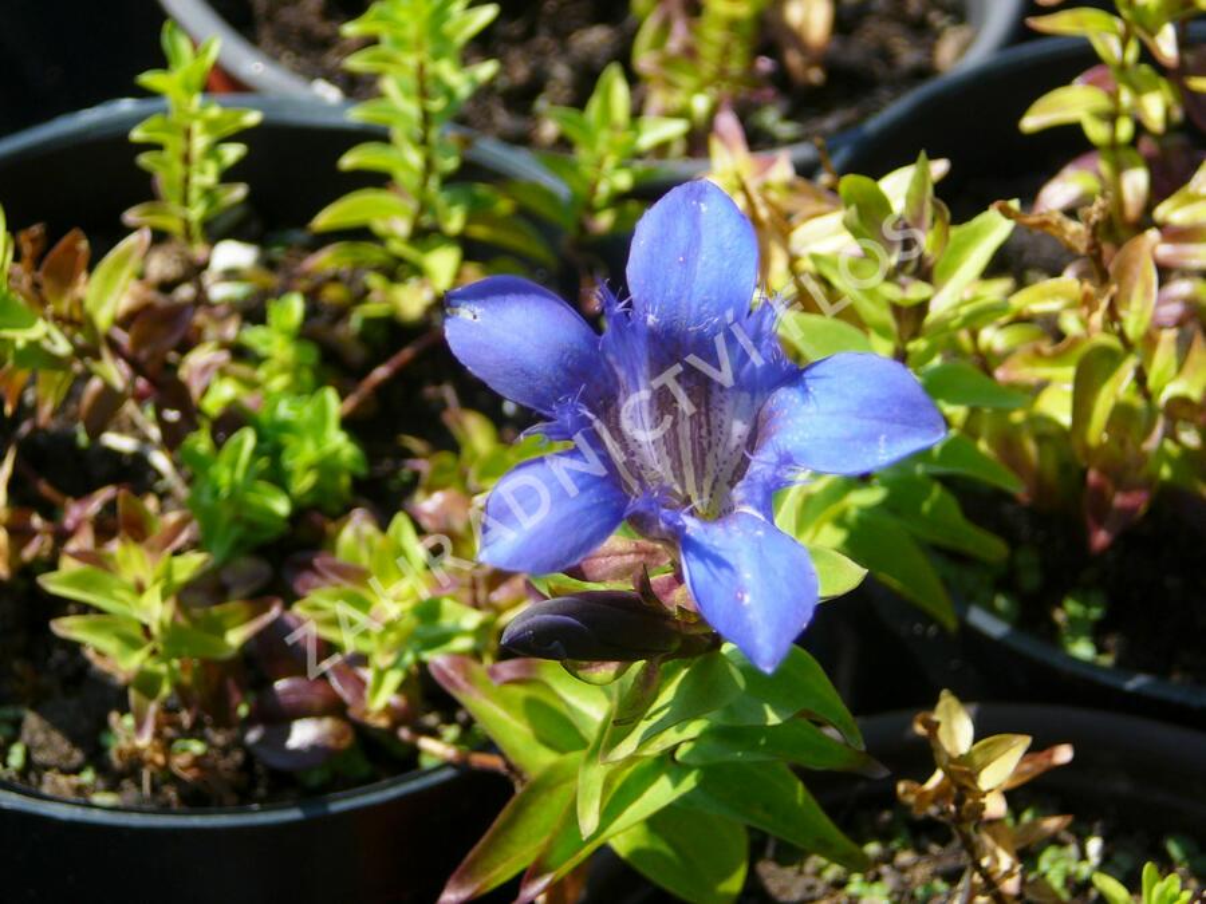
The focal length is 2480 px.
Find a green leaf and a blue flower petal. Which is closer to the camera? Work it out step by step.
Green leaf: pixel (773, 808), depth ≈ 40.9 cm
Blue flower petal: pixel (846, 418), depth ≈ 34.7 cm
Depths: 34.7 < 40.9
Answer: blue flower petal
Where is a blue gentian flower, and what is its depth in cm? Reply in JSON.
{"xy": [678, 418], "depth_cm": 38.2}
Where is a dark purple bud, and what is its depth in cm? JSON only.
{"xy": [594, 628], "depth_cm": 35.6}
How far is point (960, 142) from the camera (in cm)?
60.3
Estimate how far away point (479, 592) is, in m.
0.460
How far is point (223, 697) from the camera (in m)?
0.468
